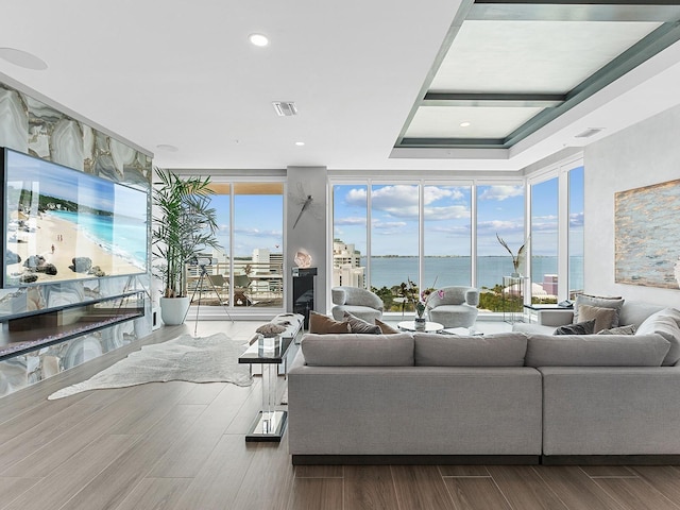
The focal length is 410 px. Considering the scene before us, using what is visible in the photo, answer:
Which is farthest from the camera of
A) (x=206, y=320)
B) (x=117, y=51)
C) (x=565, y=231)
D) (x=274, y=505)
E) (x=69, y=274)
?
(x=206, y=320)

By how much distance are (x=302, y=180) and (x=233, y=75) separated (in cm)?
358

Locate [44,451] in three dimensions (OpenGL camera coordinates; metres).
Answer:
(-1.88, -1.25, -2.58)

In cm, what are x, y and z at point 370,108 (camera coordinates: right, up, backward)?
(31, 152, -422)

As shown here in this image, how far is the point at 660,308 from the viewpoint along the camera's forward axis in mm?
3742

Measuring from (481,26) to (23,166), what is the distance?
4.18 meters

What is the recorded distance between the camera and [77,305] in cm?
452

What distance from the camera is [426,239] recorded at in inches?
298

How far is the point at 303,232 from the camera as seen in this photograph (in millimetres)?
7035

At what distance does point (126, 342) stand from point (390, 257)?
448 centimetres

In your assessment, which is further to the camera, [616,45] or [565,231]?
[565,231]

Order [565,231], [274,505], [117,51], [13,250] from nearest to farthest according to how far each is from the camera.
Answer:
[274,505] < [117,51] < [13,250] < [565,231]

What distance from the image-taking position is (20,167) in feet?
12.2

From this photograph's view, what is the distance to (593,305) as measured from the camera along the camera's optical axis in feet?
14.1

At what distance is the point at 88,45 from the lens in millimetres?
2947

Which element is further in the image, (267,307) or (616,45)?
(267,307)

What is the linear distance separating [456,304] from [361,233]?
217 cm

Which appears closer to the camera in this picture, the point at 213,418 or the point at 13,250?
the point at 213,418

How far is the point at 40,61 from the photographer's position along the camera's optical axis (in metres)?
3.22

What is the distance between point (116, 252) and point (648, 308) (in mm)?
6060

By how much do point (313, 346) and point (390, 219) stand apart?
5.34 meters

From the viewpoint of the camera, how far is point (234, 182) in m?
7.57

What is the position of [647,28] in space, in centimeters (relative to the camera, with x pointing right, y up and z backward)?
(241, 178, -318)
